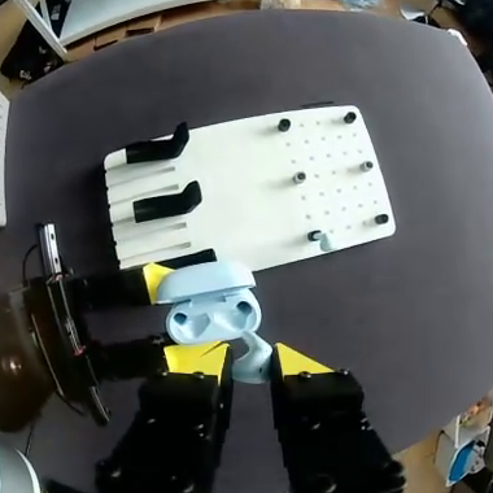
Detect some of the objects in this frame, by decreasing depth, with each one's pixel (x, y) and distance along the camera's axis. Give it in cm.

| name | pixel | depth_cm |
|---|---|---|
| white pegboard tray | [295, 186] | 27.3 |
| black L-shaped part | [183, 203] | 24.1 |
| black L-shaped part | [148, 151] | 24.0 |

